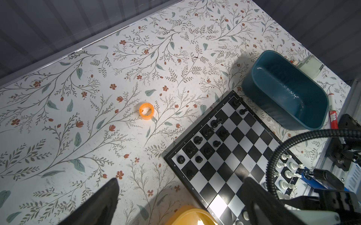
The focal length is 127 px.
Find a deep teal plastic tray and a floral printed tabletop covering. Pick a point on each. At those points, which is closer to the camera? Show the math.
Deep teal plastic tray: pixel (288, 87), depth ≈ 44.9 cm
Floral printed tabletop covering: pixel (97, 77), depth ≈ 34.6 cm
Depths: 34.6 < 44.9
Closer: floral printed tabletop covering
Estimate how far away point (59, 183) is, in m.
0.264
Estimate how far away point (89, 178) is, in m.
0.276
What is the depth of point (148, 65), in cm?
38.7
